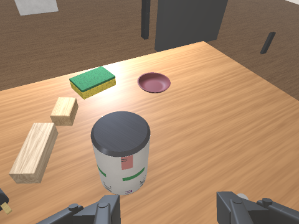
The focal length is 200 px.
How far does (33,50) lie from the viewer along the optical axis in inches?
80.51

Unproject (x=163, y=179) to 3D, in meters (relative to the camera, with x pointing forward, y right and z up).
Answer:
(0.329, 0.023, -0.110)

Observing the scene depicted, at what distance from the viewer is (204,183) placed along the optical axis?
32.8 centimetres

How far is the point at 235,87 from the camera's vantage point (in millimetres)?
517

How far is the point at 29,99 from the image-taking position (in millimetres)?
447

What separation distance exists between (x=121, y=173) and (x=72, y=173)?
0.372ft

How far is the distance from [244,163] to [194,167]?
91mm

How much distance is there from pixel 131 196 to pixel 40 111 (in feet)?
0.857

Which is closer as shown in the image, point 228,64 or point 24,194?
point 24,194

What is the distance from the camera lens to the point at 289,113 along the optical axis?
0.459 meters

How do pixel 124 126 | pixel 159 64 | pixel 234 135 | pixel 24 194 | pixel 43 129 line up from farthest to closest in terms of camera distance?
pixel 159 64
pixel 234 135
pixel 43 129
pixel 24 194
pixel 124 126

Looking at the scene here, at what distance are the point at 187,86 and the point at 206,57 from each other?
0.167m

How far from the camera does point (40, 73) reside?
1781 millimetres

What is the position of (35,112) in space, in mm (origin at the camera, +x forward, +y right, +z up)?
(420, -231, -1)

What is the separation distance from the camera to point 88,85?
0.449 m

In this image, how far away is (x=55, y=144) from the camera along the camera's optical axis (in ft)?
1.207

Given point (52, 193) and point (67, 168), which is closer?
point (52, 193)
